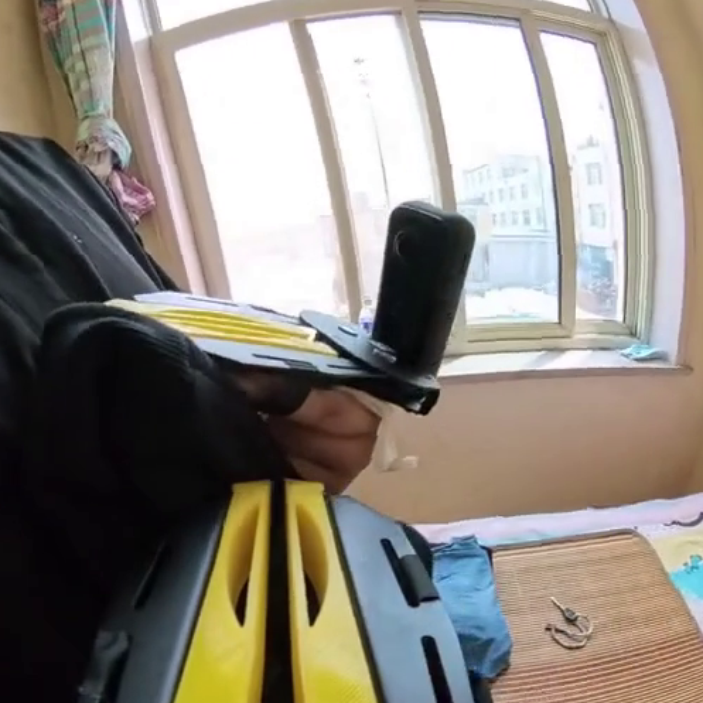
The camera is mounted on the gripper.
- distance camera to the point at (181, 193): 160.4 centimeters
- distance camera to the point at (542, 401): 161.9 centimeters
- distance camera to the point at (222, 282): 171.1 centimeters
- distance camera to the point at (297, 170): 164.7 centimeters
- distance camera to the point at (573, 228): 171.5 centimeters
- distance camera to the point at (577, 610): 83.9 centimeters
